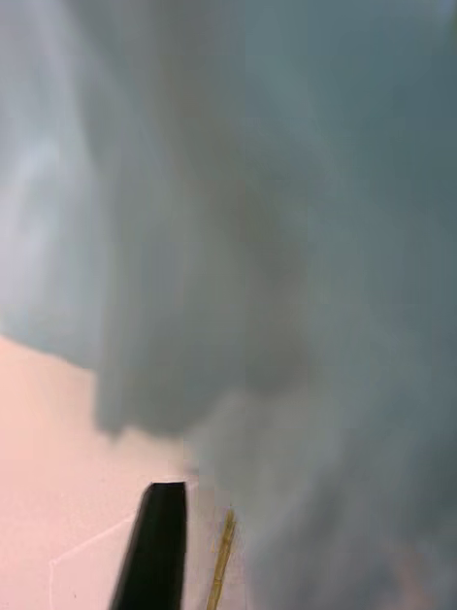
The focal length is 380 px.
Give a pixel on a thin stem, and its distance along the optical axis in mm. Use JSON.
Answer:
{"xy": [223, 561], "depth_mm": 114}

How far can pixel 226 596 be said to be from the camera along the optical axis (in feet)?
0.399

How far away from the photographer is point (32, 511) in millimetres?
126

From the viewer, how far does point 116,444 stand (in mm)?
120

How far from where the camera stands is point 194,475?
111 millimetres

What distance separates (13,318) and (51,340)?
14 millimetres

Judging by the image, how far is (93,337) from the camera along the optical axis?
11.8 cm

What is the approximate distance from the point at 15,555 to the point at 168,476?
65 mm

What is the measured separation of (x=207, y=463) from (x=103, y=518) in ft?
0.147

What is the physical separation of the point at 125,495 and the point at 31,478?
32 mm

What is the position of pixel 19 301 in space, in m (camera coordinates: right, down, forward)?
(-0.065, -0.001, 0.118)

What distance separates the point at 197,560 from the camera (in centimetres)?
11.6

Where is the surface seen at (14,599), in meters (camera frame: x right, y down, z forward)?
(-0.075, 0.103, 0.132)

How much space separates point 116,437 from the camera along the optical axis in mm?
120

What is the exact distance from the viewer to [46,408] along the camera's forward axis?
120mm
